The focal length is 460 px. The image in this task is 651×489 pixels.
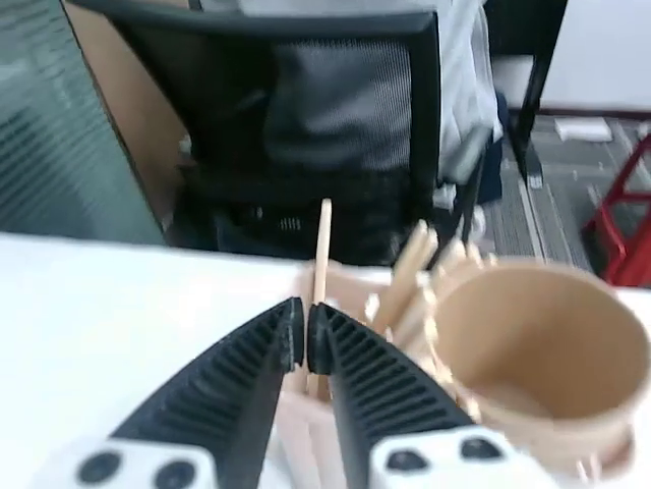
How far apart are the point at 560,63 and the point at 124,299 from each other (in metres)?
2.042

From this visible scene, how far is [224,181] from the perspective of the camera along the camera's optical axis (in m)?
0.825

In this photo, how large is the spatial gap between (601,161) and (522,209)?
18.79 inches

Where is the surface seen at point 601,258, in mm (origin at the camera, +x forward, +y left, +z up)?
(1419, -818, -41)

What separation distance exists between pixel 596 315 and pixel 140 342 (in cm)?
35.0

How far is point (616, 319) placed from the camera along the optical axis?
16.3cm

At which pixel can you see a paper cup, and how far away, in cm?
[528, 337], 20.5 cm

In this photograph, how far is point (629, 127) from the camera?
77.81 inches

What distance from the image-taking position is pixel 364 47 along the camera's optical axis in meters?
0.518

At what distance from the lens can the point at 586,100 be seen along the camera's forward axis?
2.008m

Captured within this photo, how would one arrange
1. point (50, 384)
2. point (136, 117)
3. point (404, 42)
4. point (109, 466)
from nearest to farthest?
point (109, 466) → point (50, 384) → point (404, 42) → point (136, 117)

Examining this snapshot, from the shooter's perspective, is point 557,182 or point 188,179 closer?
point 188,179

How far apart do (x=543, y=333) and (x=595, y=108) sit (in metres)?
2.184

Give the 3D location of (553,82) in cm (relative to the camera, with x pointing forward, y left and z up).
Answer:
(198.5, -93.9, 70.1)

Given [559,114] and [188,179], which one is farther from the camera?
[559,114]

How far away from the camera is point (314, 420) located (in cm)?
18.9

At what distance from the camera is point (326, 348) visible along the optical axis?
126 mm

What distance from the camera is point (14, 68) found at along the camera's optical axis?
803mm
